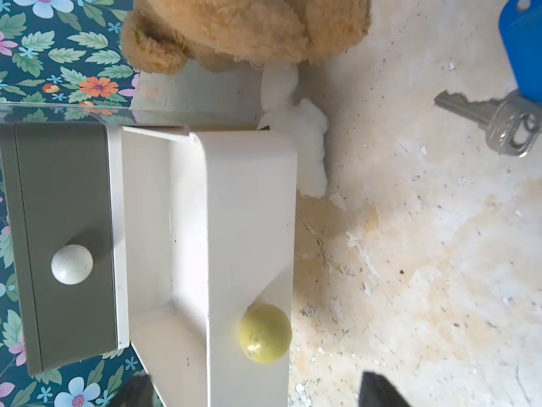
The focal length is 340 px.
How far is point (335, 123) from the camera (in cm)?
25.9
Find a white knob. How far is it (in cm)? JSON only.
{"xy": [71, 265], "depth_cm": 26.7}
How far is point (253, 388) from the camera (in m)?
0.196
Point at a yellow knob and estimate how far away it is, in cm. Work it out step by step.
Location: (263, 334)
Endpoints: (239, 326), (291, 341)
Apparent size = √((291 − 239)² + (341 − 326)²) = 54 px
Physical size ≈ 2.8 cm
Depth = focal length × physical size / apparent size = 340 × 2.8 / 54 = 17.6 cm
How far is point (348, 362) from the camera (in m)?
0.267
